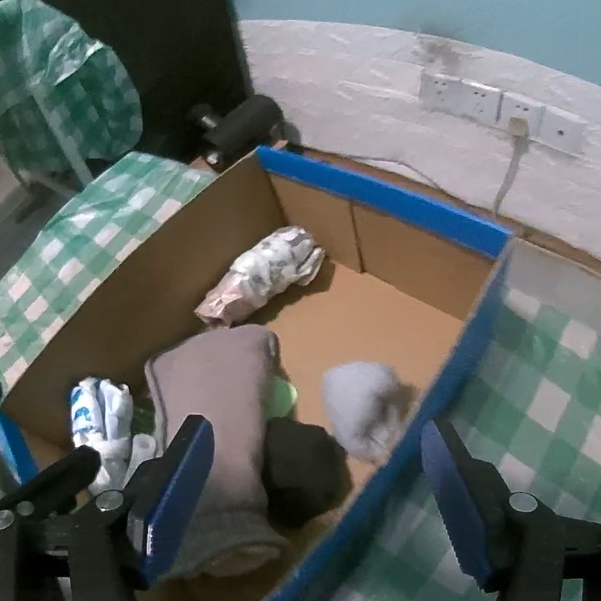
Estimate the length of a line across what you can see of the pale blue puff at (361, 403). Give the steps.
Physical span ≈ 6.7 cm
Endpoints: (361, 361), (363, 459)
Span in pixels = √((363 − 361)² + (459 − 361)²) = 98 px
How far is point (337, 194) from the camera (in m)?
0.29
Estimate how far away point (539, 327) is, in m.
0.29
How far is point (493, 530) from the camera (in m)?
0.07
